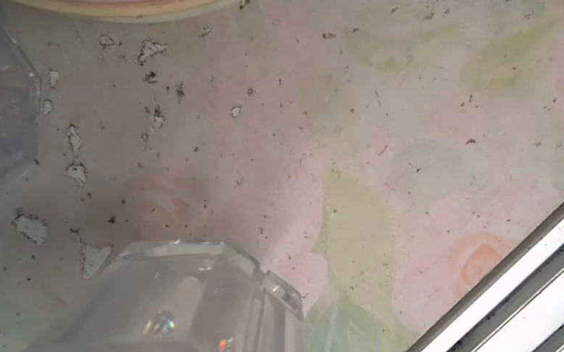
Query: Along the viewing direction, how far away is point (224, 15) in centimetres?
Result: 18.7
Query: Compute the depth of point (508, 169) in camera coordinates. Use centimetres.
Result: 19.4
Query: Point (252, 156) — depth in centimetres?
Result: 19.4
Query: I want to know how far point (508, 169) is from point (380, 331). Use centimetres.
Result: 8.2
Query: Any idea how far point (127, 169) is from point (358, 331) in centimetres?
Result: 11.2
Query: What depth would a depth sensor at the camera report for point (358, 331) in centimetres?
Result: 20.5
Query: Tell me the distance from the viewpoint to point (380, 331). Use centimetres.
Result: 20.5
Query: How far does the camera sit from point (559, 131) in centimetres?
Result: 19.1
